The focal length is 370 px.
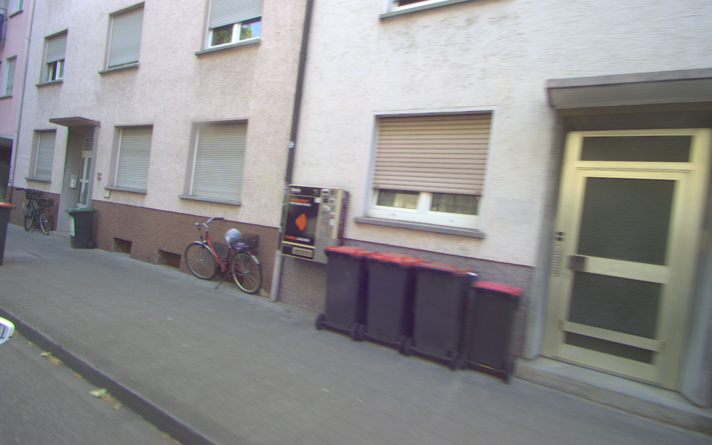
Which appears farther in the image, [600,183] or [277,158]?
[277,158]

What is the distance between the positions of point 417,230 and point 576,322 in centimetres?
200

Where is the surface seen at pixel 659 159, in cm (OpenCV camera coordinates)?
(304, -71, 369)

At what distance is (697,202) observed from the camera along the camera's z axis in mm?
3560

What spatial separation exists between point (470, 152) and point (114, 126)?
27.6ft

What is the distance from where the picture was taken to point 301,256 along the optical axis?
5269mm

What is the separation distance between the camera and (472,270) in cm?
414

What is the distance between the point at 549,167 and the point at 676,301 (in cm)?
173

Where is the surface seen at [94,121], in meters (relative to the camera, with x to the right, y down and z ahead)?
(-6.61, -2.69, 9.20)

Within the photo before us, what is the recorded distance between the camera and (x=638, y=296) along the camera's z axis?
3750 millimetres

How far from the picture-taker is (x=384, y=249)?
494 centimetres

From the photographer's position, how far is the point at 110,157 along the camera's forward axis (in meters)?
8.75

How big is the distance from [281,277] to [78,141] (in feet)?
26.7

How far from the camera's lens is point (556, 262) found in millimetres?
4123

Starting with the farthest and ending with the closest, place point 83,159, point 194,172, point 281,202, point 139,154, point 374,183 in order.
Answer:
point 83,159 > point 139,154 > point 194,172 > point 281,202 > point 374,183

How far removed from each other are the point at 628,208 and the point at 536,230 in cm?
91

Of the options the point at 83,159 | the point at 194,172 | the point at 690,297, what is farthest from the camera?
the point at 83,159

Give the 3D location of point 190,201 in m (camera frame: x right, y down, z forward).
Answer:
(-3.24, -0.57, 7.09)

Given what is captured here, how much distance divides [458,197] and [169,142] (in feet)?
19.7

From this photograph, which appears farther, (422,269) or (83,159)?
(83,159)

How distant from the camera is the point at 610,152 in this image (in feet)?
12.9

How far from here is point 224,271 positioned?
6.17 metres
